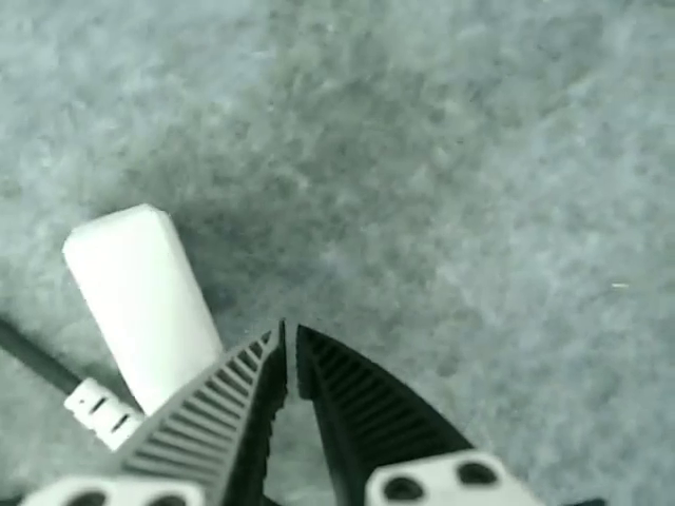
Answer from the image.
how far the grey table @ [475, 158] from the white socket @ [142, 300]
A string stretched from the grey table @ [475, 158] to the white socket @ [142, 300] would measure 8.1cm.

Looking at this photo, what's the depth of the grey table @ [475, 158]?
In camera coordinates, the grey table @ [475, 158] has a depth of 11.2cm.

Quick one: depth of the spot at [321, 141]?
The spot at [321, 141] sits 11.1cm from the camera.

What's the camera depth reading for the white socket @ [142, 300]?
From the look of it, the white socket @ [142, 300] is 10.4cm from the camera.

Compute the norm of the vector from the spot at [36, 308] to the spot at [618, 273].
The spot at [618, 273] lies at a distance from the spot at [36, 308] of about 14.6cm.

